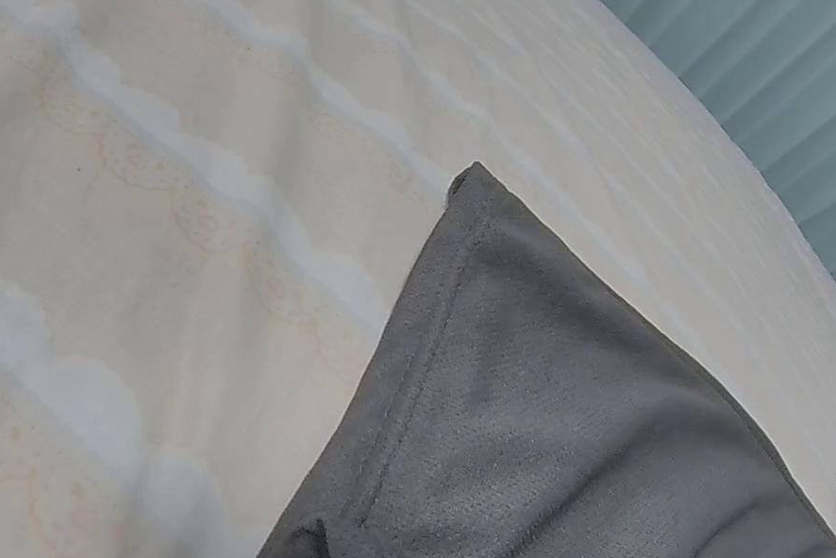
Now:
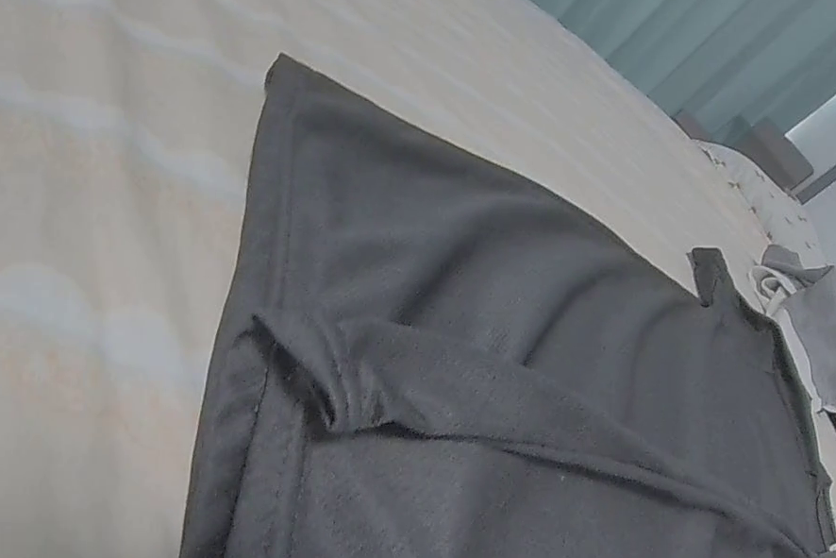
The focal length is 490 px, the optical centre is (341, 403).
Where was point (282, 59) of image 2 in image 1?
[476, 168]
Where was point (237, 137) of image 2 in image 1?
[397, 250]
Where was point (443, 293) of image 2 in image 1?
[573, 518]
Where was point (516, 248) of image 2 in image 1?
[672, 467]
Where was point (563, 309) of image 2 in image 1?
[700, 553]
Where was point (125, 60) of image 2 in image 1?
[299, 122]
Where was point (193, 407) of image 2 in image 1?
out of view
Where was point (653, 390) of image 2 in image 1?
out of view
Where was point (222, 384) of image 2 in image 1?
out of view
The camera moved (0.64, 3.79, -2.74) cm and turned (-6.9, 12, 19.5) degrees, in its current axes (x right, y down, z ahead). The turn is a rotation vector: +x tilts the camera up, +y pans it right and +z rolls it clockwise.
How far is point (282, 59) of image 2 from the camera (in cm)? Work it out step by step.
In image 1: (476, 168)
Lens distortion: too large to triangulate
Estimated depth ≈ 20.9 cm
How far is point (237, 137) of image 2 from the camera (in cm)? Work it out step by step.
In image 1: (397, 250)
Lens distortion: too large to triangulate
Estimated depth ≈ 17.5 cm
